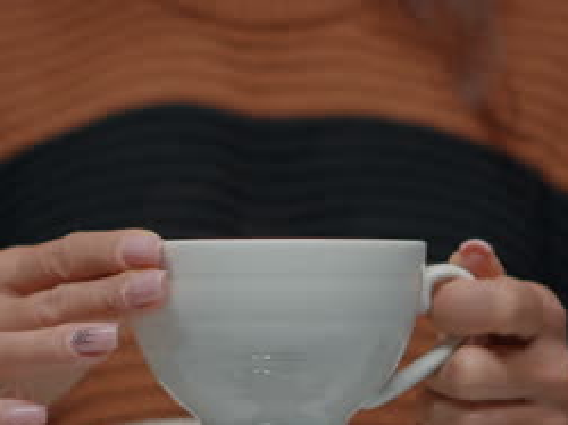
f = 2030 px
camera-to-white ceramic cup distance	74cm
farther from lens, the spot at pixel x=232, y=114 or the spot at pixel x=237, y=335	the spot at pixel x=232, y=114
Euclidean the spot at pixel x=237, y=335–the white ceramic cup seen at x=291, y=330	2cm
estimated 3D distance, the spot at pixel x=255, y=292 to the spot at pixel x=232, y=114	38cm
the spot at pixel x=312, y=317 camera depth	74cm
the spot at pixel x=255, y=292 z distance from camera	73cm
